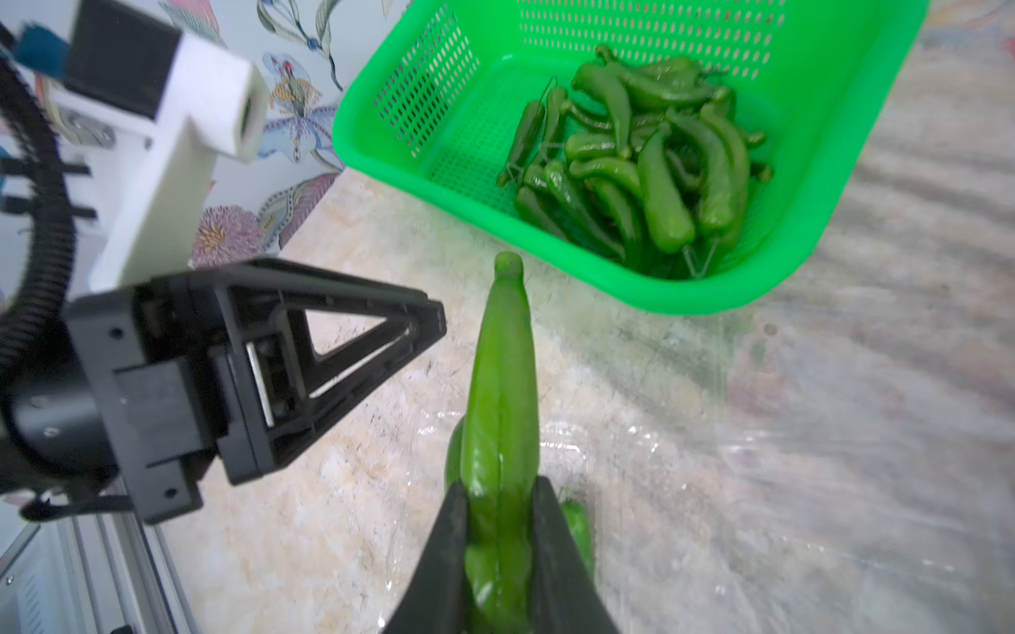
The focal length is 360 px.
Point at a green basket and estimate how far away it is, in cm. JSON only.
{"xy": [686, 299], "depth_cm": 17.8}
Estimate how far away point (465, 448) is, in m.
0.082
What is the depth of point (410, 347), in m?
0.154
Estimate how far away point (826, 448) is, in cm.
21.5
